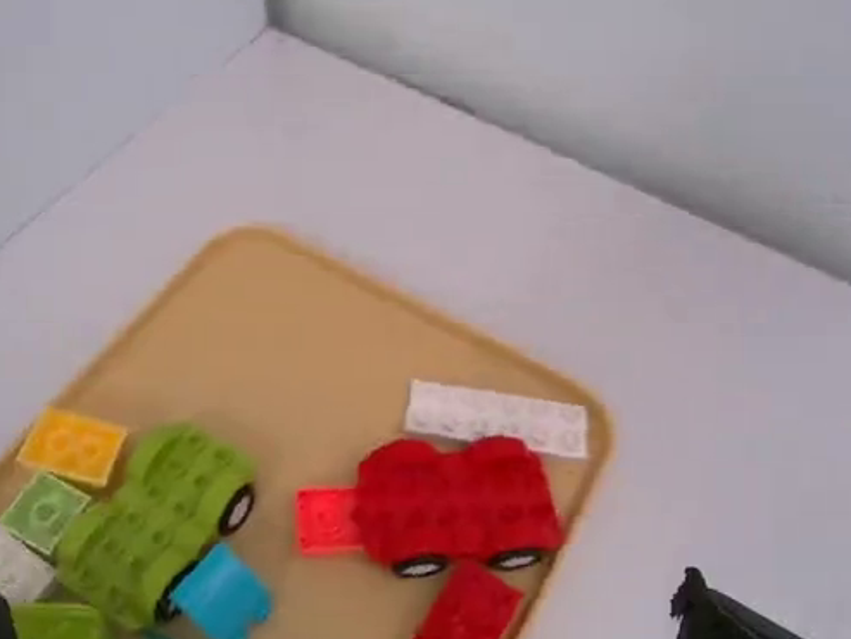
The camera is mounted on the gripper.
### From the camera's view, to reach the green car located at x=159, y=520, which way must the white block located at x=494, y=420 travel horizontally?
left

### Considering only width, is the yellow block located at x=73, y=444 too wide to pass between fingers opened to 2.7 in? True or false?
False

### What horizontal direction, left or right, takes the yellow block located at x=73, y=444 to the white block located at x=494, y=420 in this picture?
right

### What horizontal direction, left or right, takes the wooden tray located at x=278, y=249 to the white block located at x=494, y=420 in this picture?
right

